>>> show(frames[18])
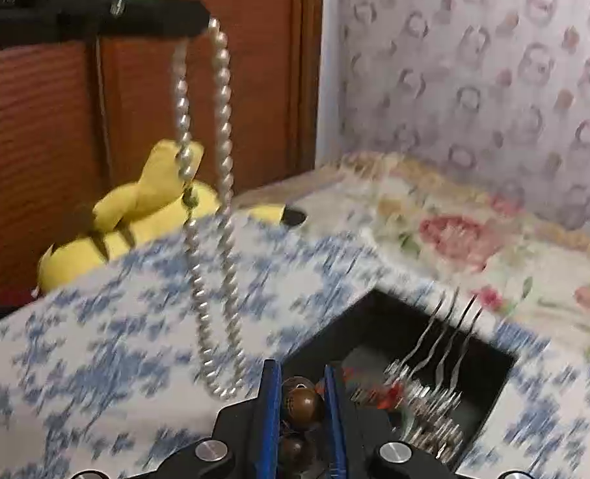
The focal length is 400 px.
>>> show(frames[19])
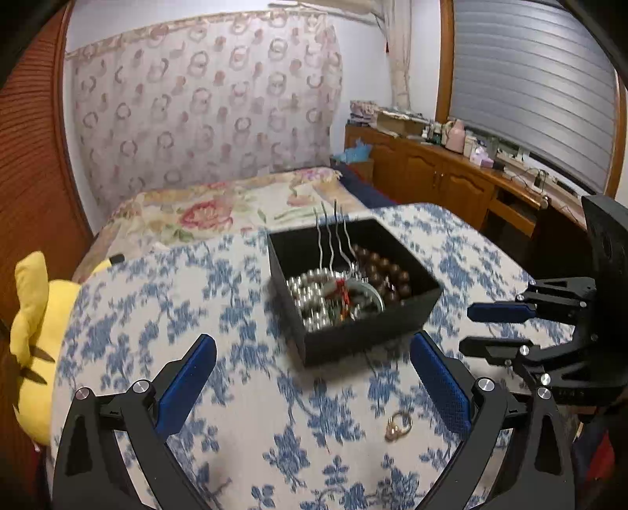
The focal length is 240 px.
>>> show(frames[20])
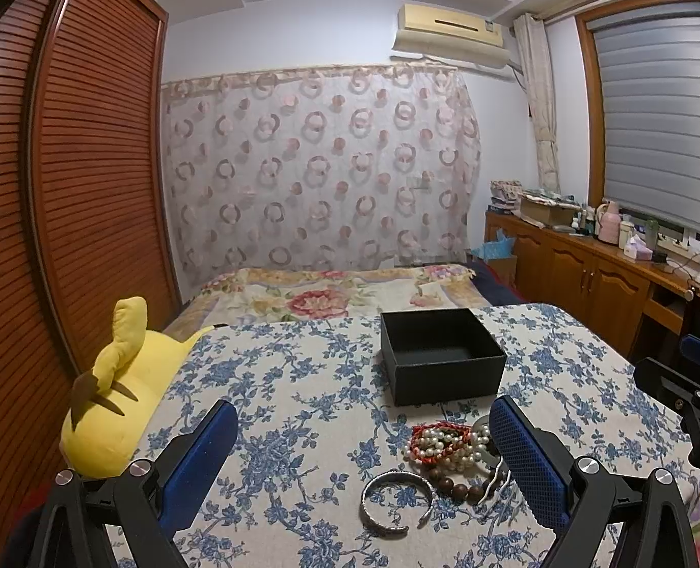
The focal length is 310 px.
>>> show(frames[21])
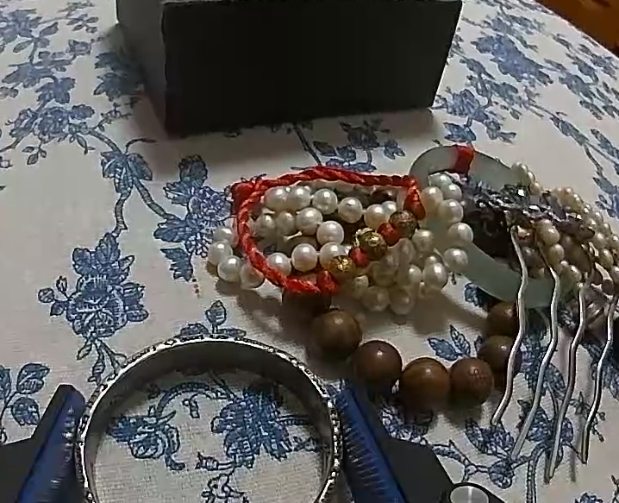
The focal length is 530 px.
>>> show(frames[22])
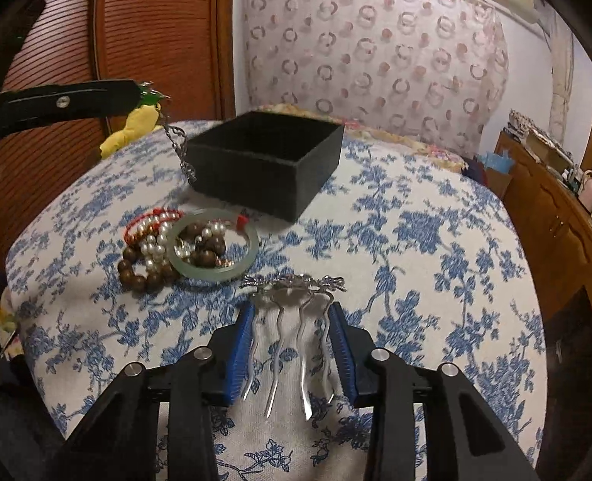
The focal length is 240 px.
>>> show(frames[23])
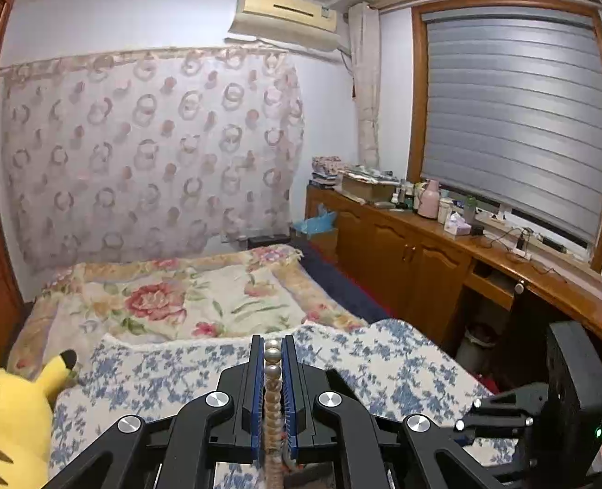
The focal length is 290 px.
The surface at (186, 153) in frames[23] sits 185.2 cm from the camera.
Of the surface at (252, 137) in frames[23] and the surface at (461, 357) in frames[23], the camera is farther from the surface at (252, 137) in frames[23].
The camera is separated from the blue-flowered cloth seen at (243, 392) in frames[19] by 16.9 cm.
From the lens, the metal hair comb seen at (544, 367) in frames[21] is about 15.4 cm away.
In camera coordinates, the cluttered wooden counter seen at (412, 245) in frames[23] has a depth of 157.8 cm.
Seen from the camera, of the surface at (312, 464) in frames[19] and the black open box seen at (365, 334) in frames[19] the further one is the black open box seen at (365, 334) in frames[19].
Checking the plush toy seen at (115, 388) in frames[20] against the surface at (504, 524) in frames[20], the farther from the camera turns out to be the plush toy seen at (115, 388) in frames[20].
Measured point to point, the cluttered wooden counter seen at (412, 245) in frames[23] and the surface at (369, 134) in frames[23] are 105.8 cm apart.
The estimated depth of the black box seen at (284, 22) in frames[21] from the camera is 17.7 cm.
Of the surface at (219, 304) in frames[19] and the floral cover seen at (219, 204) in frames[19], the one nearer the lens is the surface at (219, 304) in frames[19].
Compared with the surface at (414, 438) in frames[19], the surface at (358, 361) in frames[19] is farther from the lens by 5.8 cm.
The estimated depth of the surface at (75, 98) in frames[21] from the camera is 20.9 cm.
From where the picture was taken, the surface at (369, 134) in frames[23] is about 214.1 cm away.
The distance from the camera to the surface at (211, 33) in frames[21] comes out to 16.9 cm.
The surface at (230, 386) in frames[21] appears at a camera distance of 13.3 cm.
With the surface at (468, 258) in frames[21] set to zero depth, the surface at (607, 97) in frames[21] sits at 16.2 cm.
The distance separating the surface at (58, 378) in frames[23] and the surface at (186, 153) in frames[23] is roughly 174.3 cm.
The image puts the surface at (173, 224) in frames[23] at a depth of 196.1 cm.
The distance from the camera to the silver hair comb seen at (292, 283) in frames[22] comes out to 15.9 cm.
